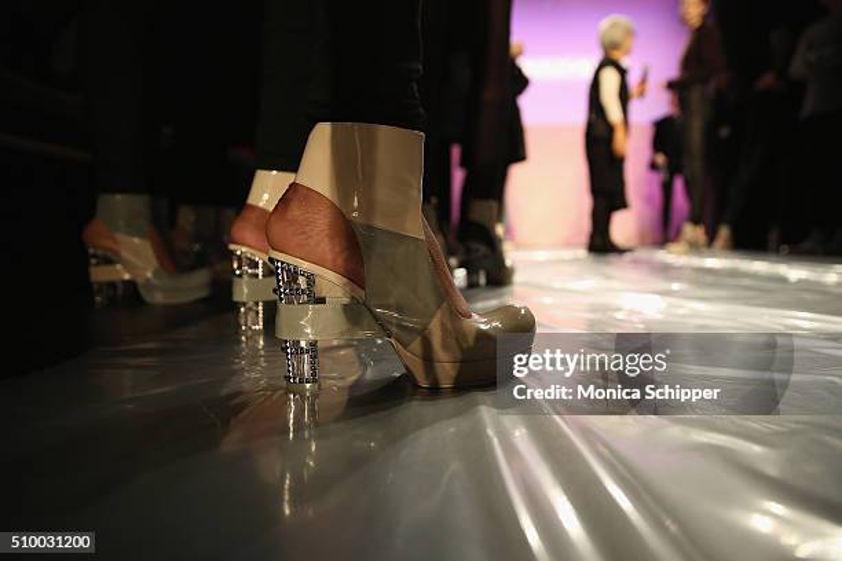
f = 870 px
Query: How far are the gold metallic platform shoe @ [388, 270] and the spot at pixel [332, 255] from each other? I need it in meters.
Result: Straight line: 0.055 meters.
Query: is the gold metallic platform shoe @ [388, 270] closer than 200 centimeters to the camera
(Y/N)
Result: Y.
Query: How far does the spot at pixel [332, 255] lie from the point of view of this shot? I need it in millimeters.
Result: The spot at pixel [332, 255] sits about 800 millimeters away.
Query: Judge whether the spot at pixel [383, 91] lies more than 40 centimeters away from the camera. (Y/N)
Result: Y.
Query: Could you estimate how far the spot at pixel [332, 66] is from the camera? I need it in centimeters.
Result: It's 78.8 centimeters away.
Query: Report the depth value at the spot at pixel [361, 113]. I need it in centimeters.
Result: 79.9 centimeters.
